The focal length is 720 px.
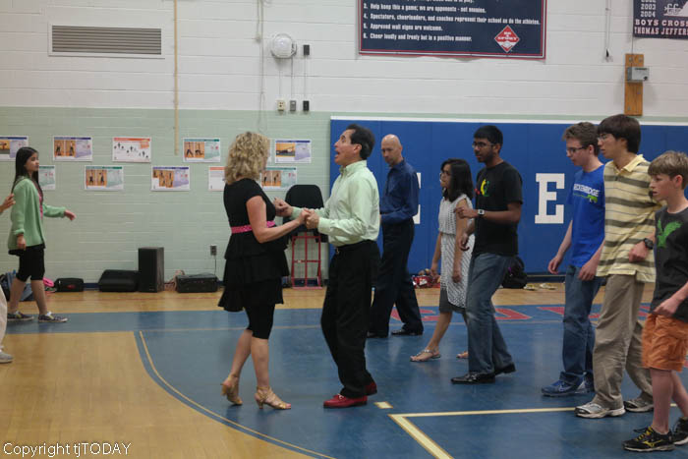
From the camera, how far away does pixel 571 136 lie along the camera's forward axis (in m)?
4.86

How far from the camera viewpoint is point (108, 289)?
1023 cm

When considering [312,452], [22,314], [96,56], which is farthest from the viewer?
[96,56]

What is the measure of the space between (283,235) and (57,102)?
7.22 metres

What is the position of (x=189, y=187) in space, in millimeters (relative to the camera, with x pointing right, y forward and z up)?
(-2304, 10734, 629)

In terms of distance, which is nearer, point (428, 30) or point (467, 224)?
point (467, 224)

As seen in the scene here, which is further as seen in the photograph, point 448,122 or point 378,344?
point 448,122

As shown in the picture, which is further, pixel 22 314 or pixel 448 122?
pixel 448 122

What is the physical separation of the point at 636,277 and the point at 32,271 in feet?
19.6

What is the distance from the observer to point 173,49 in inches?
416

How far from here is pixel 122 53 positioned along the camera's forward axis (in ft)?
34.4

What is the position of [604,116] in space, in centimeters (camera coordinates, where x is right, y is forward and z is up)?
(423, 1169, 183)

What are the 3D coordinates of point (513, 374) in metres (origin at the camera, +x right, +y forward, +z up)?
(1.35, 5.73, -1.16)

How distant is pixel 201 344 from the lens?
6.77 metres

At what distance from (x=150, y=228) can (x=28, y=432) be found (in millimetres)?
6690

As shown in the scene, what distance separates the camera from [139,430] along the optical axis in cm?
429

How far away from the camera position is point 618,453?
12.9 ft

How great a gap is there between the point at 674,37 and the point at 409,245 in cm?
751

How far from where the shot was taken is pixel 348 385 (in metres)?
4.76

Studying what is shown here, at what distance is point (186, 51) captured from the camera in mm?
10602

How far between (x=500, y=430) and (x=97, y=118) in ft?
26.7

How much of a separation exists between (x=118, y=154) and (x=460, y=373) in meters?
6.80

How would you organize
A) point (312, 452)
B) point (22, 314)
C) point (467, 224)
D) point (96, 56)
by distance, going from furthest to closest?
point (96, 56) → point (22, 314) → point (467, 224) → point (312, 452)
